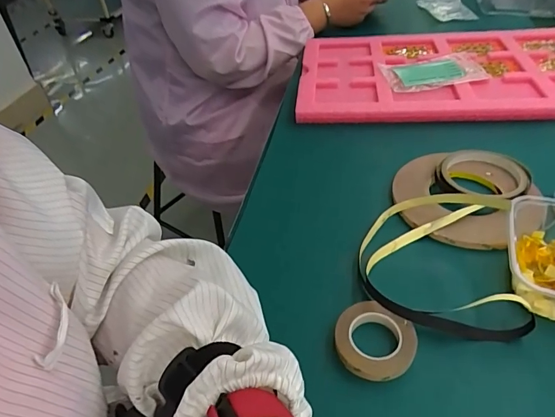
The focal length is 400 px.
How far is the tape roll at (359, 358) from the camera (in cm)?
32.3
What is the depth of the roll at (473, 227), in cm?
44.0
